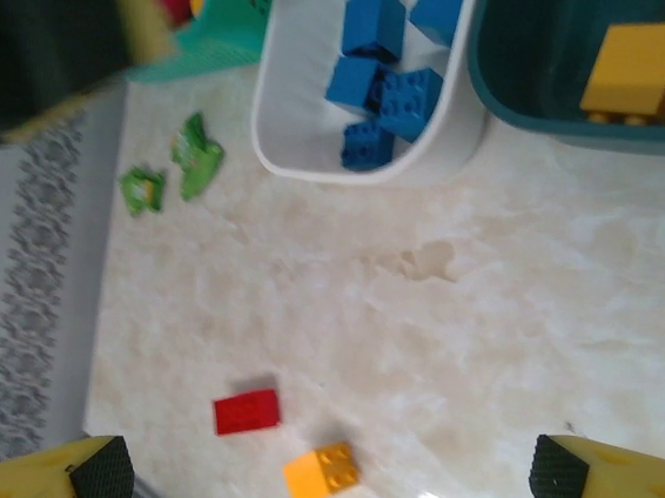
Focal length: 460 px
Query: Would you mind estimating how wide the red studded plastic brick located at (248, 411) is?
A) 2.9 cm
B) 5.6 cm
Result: A
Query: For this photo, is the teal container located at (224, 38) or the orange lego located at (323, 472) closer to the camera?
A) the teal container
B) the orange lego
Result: B
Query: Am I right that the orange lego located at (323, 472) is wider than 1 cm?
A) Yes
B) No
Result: A
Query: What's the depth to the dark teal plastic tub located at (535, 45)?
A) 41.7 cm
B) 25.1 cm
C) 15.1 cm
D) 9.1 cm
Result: B
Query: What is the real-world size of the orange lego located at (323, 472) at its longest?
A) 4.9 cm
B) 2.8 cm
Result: A
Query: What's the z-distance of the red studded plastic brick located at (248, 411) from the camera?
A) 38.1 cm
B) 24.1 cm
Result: A
